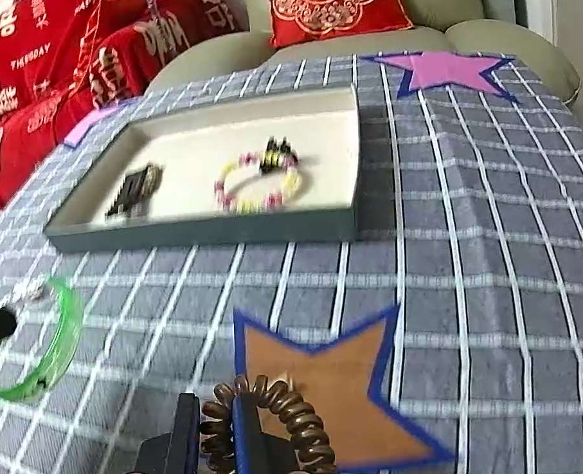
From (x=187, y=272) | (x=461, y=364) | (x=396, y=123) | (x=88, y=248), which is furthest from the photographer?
(x=396, y=123)

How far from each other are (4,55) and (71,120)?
1009 millimetres

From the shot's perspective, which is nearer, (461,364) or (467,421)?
(467,421)

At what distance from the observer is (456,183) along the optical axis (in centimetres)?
30.9

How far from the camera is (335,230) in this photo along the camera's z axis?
276 mm

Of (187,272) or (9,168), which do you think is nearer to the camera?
(187,272)

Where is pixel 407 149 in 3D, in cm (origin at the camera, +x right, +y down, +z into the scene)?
(11.0, -8.4, 35.6)

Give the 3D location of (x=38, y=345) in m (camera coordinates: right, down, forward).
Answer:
(-0.207, 0.085, 0.269)

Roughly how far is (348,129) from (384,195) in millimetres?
115

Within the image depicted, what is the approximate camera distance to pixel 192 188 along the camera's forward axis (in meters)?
0.373

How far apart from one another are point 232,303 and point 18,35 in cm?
207.8

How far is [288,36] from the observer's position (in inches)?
41.27

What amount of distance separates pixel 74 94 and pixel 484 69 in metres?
1.254

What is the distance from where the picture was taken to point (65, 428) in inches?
8.27

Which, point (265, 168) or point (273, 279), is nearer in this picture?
point (273, 279)

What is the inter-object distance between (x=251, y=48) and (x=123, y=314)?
3.123 feet

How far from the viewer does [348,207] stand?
0.259m

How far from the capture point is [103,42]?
0.969 meters

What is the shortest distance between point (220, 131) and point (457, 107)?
27.6cm

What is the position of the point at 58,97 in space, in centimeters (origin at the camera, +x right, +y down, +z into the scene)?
(-81.5, -55.8, 121.7)

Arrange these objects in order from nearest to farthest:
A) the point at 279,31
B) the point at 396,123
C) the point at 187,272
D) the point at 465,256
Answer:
the point at 465,256, the point at 187,272, the point at 396,123, the point at 279,31

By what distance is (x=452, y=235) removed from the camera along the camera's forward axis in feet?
0.889

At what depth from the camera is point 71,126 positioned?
113.5cm
